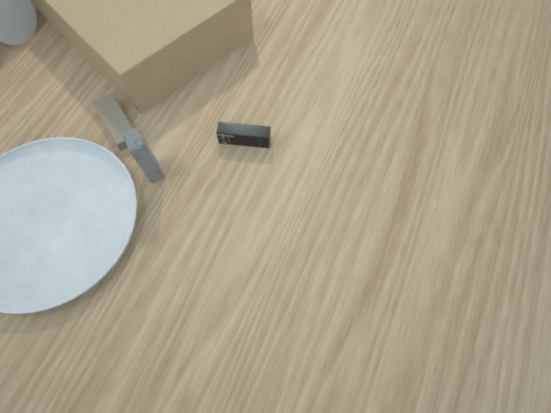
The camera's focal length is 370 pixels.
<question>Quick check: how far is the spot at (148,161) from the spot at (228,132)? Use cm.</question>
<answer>9</answer>
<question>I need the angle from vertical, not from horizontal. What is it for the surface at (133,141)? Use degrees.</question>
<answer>90</answer>
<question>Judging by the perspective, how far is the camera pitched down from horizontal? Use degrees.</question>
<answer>67</answer>
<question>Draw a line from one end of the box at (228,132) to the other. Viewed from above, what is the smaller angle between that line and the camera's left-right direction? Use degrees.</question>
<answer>7</answer>
